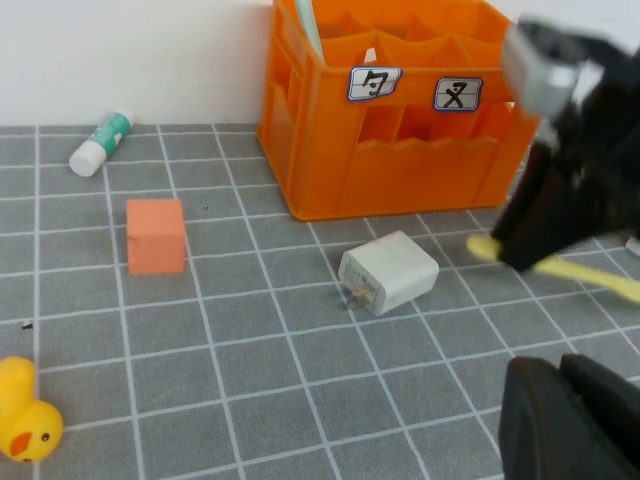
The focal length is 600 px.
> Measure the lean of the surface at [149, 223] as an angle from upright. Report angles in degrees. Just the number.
88
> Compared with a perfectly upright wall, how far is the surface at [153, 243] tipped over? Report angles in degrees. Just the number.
0
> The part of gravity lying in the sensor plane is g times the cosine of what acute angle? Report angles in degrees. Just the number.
39
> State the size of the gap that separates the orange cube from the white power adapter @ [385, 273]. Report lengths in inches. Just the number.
4.3
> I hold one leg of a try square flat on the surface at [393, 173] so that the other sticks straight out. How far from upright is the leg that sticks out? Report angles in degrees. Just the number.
87
